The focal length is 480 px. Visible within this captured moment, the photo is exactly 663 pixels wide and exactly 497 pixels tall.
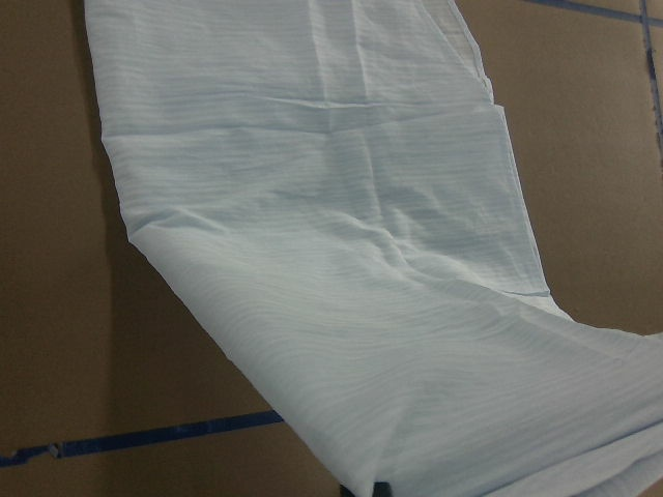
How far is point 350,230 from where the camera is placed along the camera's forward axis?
39.3cm

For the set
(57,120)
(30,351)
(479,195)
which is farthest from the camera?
(479,195)

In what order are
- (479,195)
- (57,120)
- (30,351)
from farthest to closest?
1. (479,195)
2. (57,120)
3. (30,351)

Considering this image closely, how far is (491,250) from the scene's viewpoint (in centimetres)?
45.0

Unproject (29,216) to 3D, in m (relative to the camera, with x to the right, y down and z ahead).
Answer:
(-0.209, -0.024, 0.332)

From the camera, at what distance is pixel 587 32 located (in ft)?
1.79

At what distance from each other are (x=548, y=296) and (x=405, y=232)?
0.17 meters

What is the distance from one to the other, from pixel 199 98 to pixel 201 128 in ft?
0.08

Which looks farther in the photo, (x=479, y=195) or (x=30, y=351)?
(x=479, y=195)

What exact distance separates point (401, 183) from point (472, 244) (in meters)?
0.09

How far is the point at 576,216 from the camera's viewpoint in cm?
50.7

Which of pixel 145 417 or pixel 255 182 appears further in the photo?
pixel 255 182

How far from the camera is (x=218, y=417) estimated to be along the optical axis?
14.00 inches

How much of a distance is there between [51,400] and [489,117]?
440 mm

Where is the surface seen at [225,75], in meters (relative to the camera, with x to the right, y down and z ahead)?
(-0.084, -0.139, 0.380)

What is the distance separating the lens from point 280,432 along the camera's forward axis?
368 mm

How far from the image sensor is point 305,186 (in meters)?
0.39

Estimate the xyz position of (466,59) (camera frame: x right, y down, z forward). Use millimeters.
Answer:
(132, -188, 471)

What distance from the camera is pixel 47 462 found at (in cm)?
31.7

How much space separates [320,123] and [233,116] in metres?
0.07

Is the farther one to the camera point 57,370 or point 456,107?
point 456,107

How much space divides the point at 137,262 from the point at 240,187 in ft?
0.31

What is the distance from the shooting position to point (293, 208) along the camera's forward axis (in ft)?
1.26
